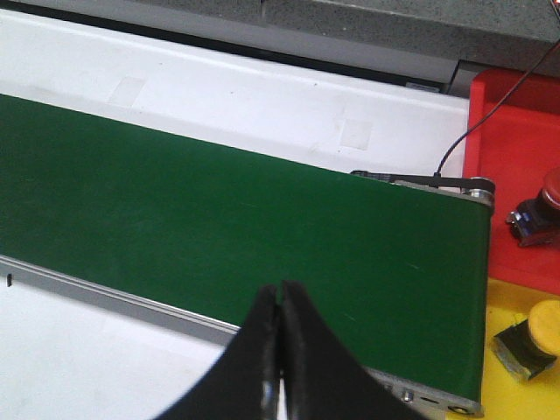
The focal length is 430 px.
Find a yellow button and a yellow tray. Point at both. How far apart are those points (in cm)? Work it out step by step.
Yellow button: pixel (545, 312), depth ≈ 29.0 cm
Yellow tray: pixel (508, 398), depth ≈ 32.9 cm
Offset across the image ≈ 7.6 cm
Depth offset = 32.9 - 29.0 = 3.9 cm
Straight-line distance = √(offset across the image² + depth offset²) = √(7.6² + 3.9²) = 8.5 cm
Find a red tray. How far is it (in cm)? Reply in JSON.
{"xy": [514, 149], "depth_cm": 45.1}
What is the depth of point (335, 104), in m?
0.49
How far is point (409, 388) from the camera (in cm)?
27.4
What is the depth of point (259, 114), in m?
0.49
